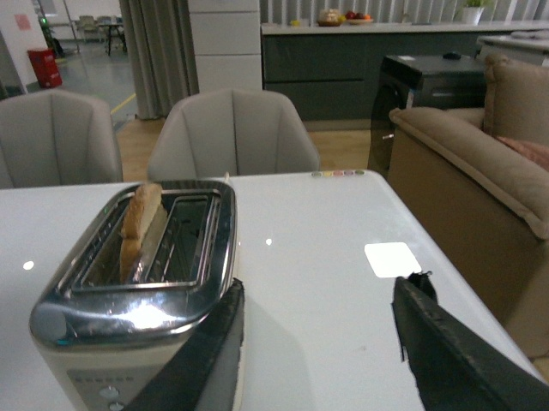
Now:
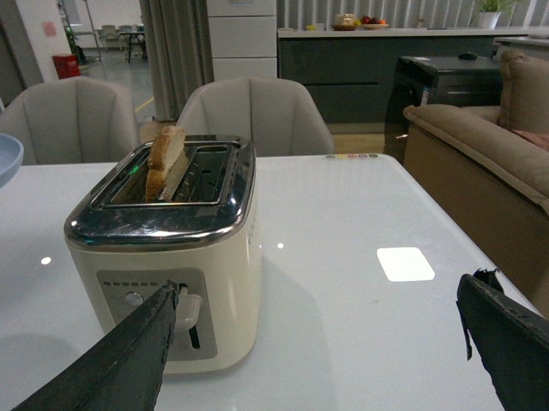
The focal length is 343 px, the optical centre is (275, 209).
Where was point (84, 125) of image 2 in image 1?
[61, 141]
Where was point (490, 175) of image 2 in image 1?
[474, 184]
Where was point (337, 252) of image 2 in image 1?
[324, 289]
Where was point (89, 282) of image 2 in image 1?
[61, 377]
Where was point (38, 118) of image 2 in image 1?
[11, 135]
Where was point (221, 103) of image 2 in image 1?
[204, 116]
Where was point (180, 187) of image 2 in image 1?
[157, 253]
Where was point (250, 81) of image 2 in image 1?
[233, 94]
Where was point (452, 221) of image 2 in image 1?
[438, 249]
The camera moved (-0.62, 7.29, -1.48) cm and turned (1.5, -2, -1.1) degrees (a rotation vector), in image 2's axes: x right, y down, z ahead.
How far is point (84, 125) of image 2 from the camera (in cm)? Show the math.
In image 1: (61, 141)
Lens distortion: small
With the camera's turn undone = (61, 141) rotated by (-1.5, 2, 1.1) degrees = (79, 148)
Shift in y = 148 - 125 = 23 px
Pixels from centre = 148 - 209 = -61 px
Depth = (focal length * move down - pixels from centre * move ahead) / shift = (343 * 7.29 - (-61) * (-1.48)) / 23 = (2500.47 - 90.28) / 23 = 2410.19 / 23 = 104.8 cm
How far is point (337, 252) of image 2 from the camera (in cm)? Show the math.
In image 1: (324, 289)
Lens distortion: small
With the camera's turn undone = (324, 289) rotated by (-1.5, 2, 1.1) degrees = (335, 300)
Shift in y = 300 - 252 = 48 px
Pixels from centre = 300 - 209 = 91 px
Depth = (focal length * move down - pixels from centre * move ahead) / shift = (343 * 7.29 - 91 * (-1.48)) / 48 = (2500.47 - (-134.68)) / 48 = 2635.15 / 48 = 54.9 cm
